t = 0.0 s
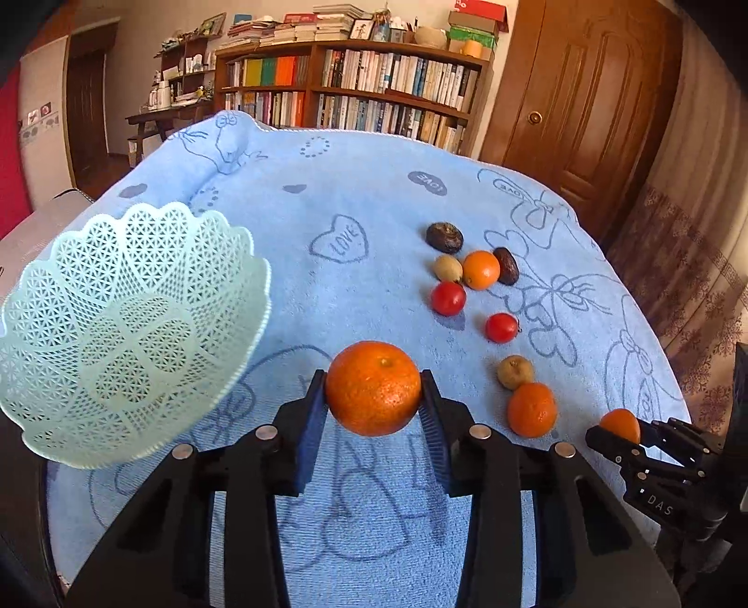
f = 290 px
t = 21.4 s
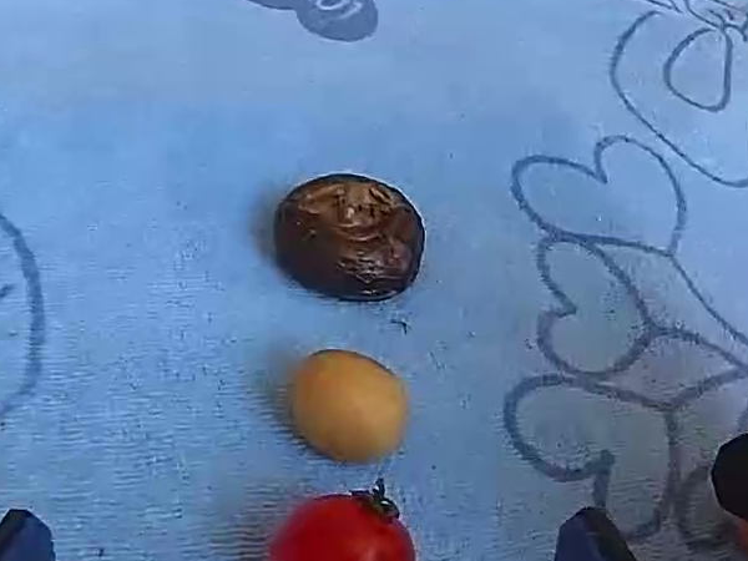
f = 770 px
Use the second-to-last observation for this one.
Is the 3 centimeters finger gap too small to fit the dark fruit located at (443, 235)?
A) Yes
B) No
A)
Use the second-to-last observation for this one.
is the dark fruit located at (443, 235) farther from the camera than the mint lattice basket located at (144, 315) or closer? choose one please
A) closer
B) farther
B)
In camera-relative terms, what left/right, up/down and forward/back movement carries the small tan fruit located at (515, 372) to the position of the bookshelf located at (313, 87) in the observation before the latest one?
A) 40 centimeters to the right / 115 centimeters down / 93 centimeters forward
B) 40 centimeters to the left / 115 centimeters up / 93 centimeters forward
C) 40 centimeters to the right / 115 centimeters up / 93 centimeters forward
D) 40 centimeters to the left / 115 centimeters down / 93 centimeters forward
B)
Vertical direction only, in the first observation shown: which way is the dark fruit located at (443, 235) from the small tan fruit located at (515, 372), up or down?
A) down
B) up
B)
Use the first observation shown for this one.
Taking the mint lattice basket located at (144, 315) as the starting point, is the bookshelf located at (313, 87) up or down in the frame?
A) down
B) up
B)
